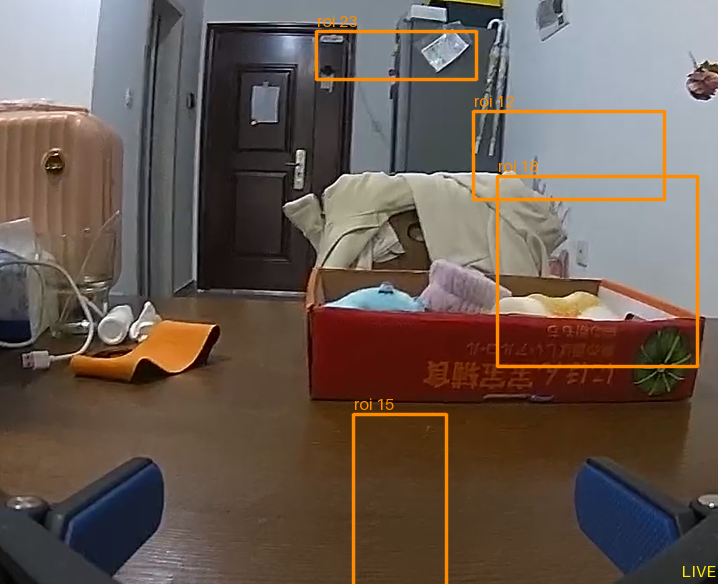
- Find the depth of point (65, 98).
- ~266.4 cm.
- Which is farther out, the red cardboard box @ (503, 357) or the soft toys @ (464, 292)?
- The soft toys.
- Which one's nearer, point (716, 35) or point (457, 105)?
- Point (716, 35).
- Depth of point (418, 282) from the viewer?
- ~68.7 cm.
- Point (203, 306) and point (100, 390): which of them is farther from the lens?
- Point (203, 306).
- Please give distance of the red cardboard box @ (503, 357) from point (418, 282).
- ~22.3 cm.
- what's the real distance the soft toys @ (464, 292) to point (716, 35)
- ~109.4 cm.
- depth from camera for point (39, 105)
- ~70.9 cm.
